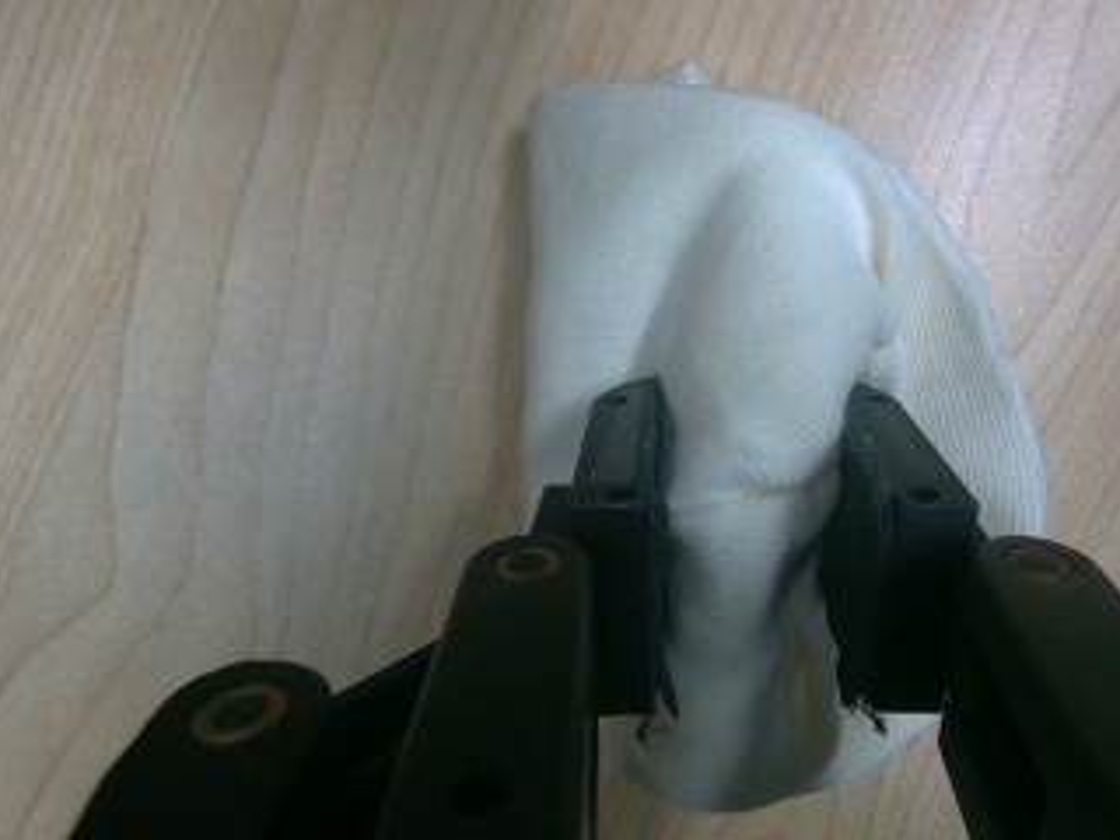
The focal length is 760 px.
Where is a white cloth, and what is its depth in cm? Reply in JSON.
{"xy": [754, 271], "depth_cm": 9.3}
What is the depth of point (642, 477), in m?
0.08
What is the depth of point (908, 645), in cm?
8.0
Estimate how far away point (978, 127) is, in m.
0.12
